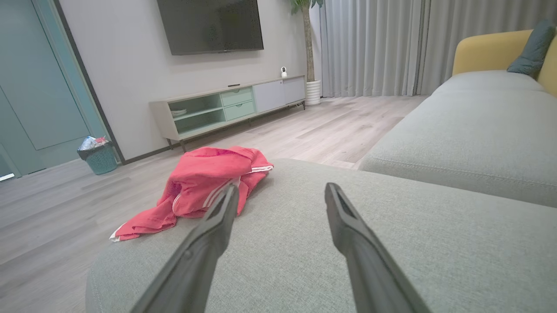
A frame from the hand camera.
Point (461, 11) sits deeper in the scene than point (196, 263), by 2370 mm.
In camera coordinates, point (434, 108) has a depth of 866 mm.
From the viewpoint of this photo, point (472, 32) is 2456 mm away.
Point (245, 22) is at a depth of 2470 mm.
Relative to the camera, point (171, 237) sits at a depth of 344 mm.
The camera sees point (440, 178) at a depth of 488 mm.
